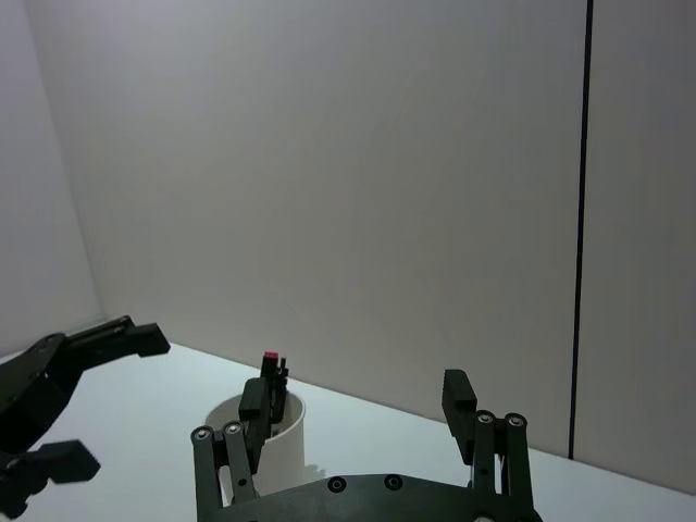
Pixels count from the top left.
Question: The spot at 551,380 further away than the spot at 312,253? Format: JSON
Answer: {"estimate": false}

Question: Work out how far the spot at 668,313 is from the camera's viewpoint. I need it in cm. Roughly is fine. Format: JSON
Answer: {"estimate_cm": 35}

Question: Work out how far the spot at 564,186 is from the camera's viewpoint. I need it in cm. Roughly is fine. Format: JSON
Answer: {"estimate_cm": 36}

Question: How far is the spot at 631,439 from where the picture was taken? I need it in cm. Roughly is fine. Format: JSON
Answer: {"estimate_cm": 39}

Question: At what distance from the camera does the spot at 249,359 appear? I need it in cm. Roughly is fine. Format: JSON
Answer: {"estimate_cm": 68}

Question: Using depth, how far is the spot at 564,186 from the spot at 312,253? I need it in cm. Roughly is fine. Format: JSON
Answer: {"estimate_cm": 30}

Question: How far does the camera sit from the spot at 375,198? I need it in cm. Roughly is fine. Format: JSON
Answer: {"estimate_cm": 48}

